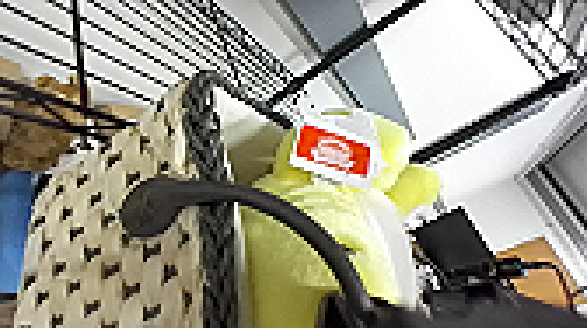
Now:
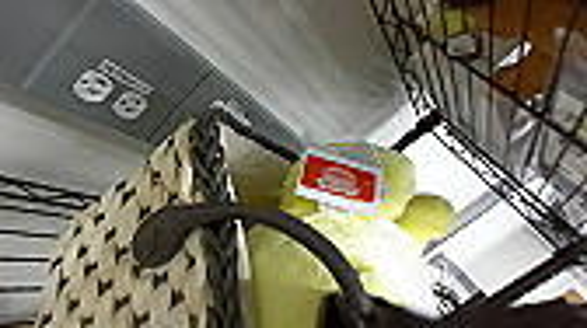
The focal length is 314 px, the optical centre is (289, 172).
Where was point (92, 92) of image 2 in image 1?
out of view
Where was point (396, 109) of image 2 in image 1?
out of view
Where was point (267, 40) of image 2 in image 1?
out of view
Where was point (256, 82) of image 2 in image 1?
out of view
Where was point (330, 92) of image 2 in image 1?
out of view
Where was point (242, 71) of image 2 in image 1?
out of view
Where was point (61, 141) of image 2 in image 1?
out of view
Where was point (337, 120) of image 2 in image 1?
out of view
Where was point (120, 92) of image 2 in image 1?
out of view
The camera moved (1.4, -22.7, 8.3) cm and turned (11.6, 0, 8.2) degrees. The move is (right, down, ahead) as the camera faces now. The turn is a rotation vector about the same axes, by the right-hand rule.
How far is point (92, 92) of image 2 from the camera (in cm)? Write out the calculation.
Same point in image 1: out of view, so can't triangulate
Estimated depth ≈ 31.5 cm
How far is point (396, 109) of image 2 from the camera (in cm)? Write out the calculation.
Same point in image 1: out of view, so can't triangulate
Estimated depth ≈ 67.4 cm
